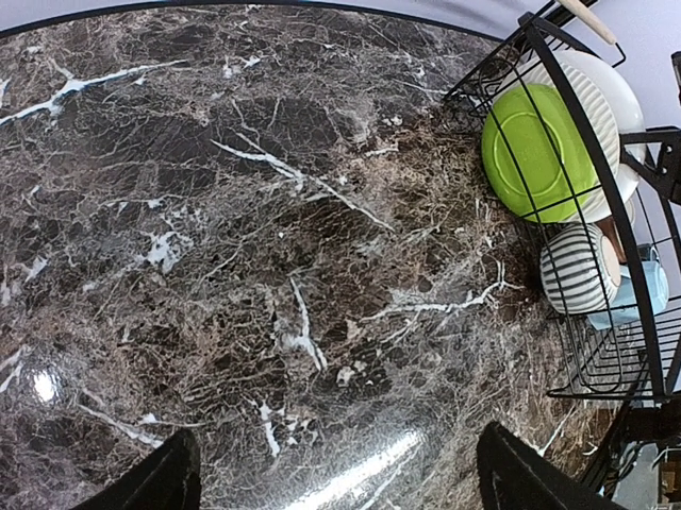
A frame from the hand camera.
Please tell me the depth of pixel (x=535, y=262) as seen from the camera. No need to be exact. Reply in plain English.
It's 412 mm away.
Please tell me the depth of pixel (x=578, y=312) as seen from the camera. No need to be exact. Reply in plain English.
It's 333 mm away.
Please tell me the depth of pixel (x=38, y=249) as seen from the camera. No need to be exact. Reply in plain English.
It's 189 mm away.
Please tell me the depth of pixel (x=630, y=384) as seen from the camera. No need to be exact. Reply in plain English.
It's 495 mm away.
